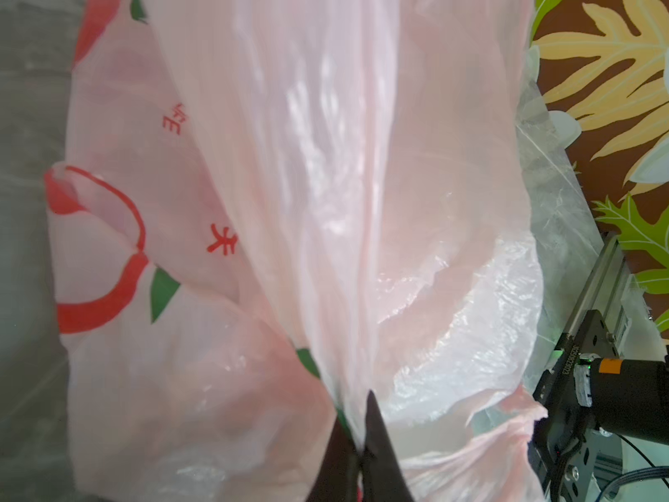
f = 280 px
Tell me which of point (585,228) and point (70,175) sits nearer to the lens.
Point (70,175)
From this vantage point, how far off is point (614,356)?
31.3 cm
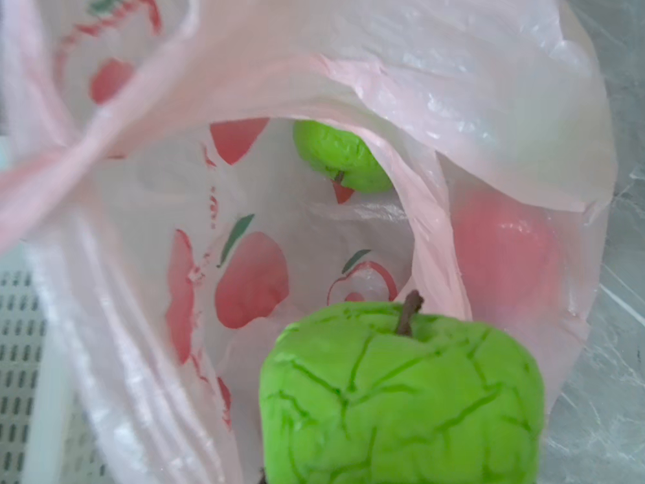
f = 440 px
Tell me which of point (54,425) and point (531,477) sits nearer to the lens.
Point (531,477)
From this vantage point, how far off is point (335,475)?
6.4 cm
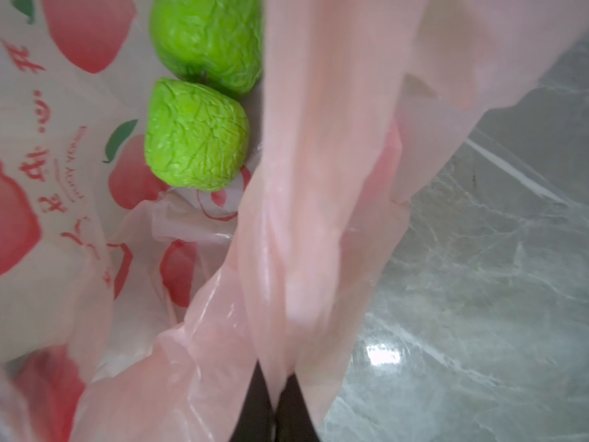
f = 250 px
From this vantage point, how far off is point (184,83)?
13.7 cm
